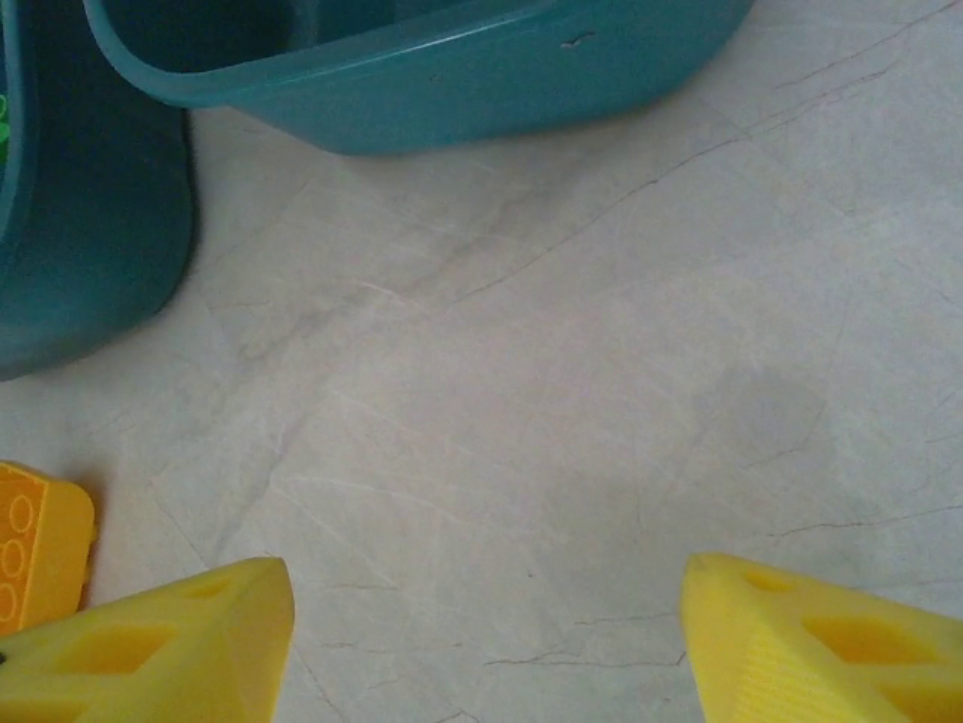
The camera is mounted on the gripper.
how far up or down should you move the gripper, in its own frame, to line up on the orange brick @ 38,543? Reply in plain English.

The TCP, moving up or down in gripper coordinates to center on the orange brick @ 38,543, needs to go 0.071m down.

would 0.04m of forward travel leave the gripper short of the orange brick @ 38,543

yes

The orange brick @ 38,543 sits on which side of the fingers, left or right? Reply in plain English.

In the photo, the orange brick @ 38,543 is found to the left of the gripper.

